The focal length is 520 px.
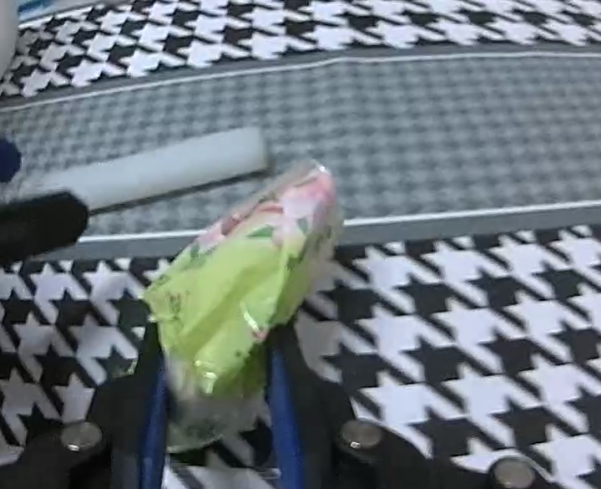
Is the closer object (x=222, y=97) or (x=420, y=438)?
(x=420, y=438)

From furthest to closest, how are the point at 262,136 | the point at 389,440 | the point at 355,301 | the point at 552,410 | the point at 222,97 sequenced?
the point at 222,97
the point at 262,136
the point at 355,301
the point at 552,410
the point at 389,440

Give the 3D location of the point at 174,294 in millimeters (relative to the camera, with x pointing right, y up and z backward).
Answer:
(-27, -11, -110)

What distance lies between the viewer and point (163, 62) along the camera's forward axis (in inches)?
10.49

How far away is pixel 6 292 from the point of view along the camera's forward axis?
17.6cm

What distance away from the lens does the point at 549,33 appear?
0.828 ft

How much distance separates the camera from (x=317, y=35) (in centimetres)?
26.7

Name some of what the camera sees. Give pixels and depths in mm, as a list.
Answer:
- green tissue pack (248, 282): 108 mm
- houndstooth cloth (553, 323): 151 mm

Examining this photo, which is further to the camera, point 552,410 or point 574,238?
point 574,238

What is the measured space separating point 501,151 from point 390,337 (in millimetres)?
96

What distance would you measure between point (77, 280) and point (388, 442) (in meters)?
0.14

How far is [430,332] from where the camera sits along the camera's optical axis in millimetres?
155

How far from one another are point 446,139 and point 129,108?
6.08 inches

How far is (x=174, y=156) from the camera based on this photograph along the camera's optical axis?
196mm

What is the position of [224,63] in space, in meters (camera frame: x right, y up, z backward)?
(-0.039, 0.095, -0.257)

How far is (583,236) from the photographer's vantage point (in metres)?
0.17

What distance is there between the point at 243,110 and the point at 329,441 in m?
0.18

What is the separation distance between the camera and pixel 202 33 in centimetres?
28.2
